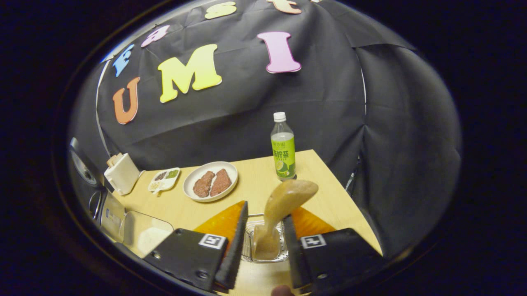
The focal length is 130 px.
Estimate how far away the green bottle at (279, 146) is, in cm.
33.1
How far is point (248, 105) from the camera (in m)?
0.585
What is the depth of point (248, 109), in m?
0.594
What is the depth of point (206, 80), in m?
0.512
